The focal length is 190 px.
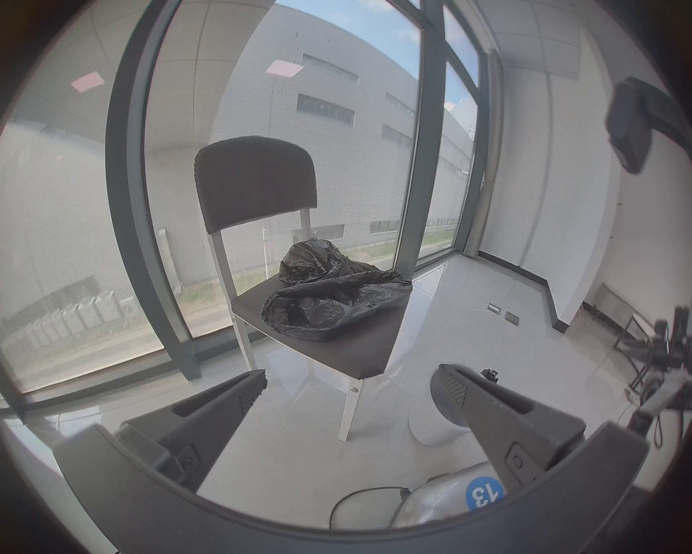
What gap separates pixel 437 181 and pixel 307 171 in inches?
56.35

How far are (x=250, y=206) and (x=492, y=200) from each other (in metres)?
2.901

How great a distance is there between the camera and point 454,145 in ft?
4.749

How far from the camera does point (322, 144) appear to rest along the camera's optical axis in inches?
28.07

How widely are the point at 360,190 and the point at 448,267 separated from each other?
141.3 centimetres

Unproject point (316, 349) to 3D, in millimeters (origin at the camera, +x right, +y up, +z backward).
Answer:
(-51, -123, -308)

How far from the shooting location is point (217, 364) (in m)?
0.655

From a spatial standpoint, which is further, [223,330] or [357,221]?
[357,221]

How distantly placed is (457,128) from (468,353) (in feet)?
6.749

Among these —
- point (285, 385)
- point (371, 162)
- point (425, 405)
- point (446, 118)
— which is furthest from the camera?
point (446, 118)

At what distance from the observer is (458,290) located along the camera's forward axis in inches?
56.63

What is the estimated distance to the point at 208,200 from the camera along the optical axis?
12.36 inches

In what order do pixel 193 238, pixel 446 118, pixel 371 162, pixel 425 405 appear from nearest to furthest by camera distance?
pixel 425 405
pixel 193 238
pixel 371 162
pixel 446 118

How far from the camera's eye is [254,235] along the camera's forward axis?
69.6 centimetres

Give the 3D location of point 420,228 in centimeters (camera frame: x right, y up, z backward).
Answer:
(53.1, 35.9, -125.8)

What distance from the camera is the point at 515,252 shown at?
198.2cm

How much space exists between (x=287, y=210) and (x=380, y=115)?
2.779ft

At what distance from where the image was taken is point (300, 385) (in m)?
0.653

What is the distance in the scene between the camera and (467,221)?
2.167m

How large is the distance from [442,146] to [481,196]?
109.6cm

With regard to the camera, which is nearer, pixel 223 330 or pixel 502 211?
pixel 223 330

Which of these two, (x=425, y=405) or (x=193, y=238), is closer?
(x=425, y=405)

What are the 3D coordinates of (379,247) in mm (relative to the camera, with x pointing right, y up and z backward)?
(235, 218, -1292)
